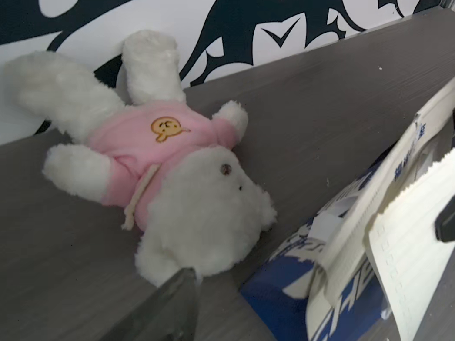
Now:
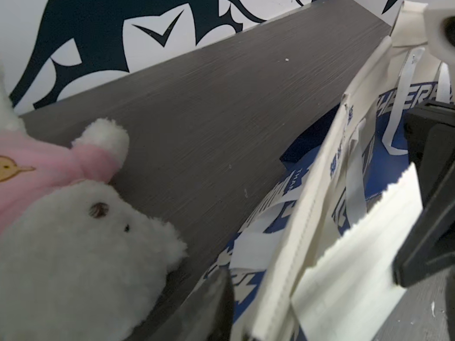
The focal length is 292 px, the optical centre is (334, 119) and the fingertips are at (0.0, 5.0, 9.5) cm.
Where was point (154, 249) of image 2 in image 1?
[256, 209]
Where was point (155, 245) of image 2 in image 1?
[257, 206]
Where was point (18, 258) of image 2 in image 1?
[177, 190]
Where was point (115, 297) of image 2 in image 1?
[227, 236]
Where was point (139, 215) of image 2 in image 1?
[248, 180]
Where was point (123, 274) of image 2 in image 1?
[234, 220]
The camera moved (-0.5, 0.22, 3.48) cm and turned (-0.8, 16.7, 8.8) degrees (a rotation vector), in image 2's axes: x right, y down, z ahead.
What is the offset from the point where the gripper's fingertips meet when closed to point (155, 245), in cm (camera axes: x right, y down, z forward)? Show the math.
In image 1: (257, 206)
Lens distortion: small, but non-square pixels can throw off triangulation
Depth ≈ 25.2 cm
Right of the camera ≈ -15.5 cm
Down from the camera ≈ 10.2 cm
Offset = (right, down, depth) − fingertips = (-15.5, 10.2, 25.2) − (0.0, 5.0, 9.5) = (-15.5, 5.2, 15.7) cm
Between the fingers? no
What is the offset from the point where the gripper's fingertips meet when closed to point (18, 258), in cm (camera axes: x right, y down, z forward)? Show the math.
In image 1: (177, 190)
Lens distortion: small
With the camera's turn undone = (177, 190) rotated by (0.8, -16.7, -8.8) degrees = (61, 238)
Parallax in x = 61 − 18 = 43 px
Pixels from centre = 61 − 334 = -273 px
Depth = (focal length × move right − pixels from centre × move ahead) / parallax = (292 × (-0.5) − (-273) × 3.48) / 43 = (-146 − (-950.04)) / 43 = 804.04 / 43 = 18.7 cm
Right of the camera ≈ -20.3 cm
Down from the camera ≈ 8.3 cm
Offset = (right, down, depth) − fingertips = (-20.3, 8.3, 18.7) − (0.0, 5.0, 9.5) = (-20.3, 3.3, 9.2) cm
Between the fingers? no
